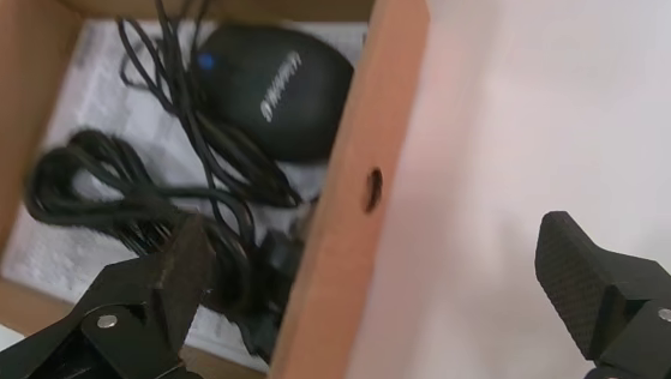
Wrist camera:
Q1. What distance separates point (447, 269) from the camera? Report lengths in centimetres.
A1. I'd estimate 22.0 centimetres.

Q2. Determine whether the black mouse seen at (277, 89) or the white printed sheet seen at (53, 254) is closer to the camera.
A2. It looks like the black mouse is nearer.

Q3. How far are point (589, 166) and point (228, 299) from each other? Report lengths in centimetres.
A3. Estimated: 16.0 centimetres.

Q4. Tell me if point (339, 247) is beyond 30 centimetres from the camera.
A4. No

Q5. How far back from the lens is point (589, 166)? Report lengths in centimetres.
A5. 20.8 centimetres or so.

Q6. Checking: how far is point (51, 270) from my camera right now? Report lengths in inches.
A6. Roughly 12.1 inches from the viewpoint.

